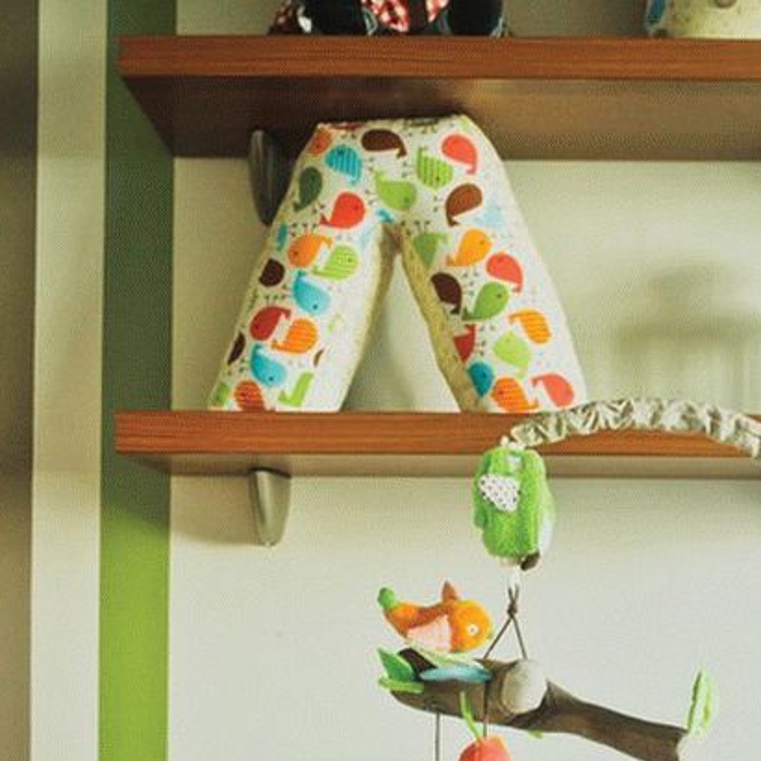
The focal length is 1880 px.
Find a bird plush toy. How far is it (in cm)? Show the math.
Pixel: (513, 504)
Edge pixels: (506, 445), (524, 567)
Size in the image = √((524 − 506)² + (567 − 445)²) = 123 px
True size ≈ 9.9 cm
Depth = focal length × true size ÷ size in the image = 1880 × 9.9 ÷ 123 = 151.3 cm
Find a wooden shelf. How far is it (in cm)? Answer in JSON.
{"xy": [589, 454], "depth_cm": 190.3}
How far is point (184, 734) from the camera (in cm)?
217.5
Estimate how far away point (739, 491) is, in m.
2.168
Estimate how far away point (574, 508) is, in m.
2.167
